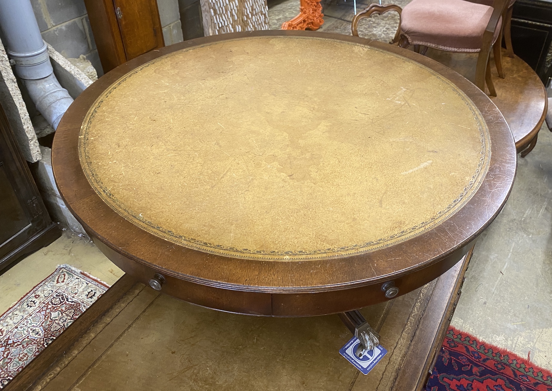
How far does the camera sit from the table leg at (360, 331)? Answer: approximately 1.63 m
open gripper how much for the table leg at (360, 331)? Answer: approximately 0.05 m
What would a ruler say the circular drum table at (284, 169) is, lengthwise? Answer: approximately 1.01 m
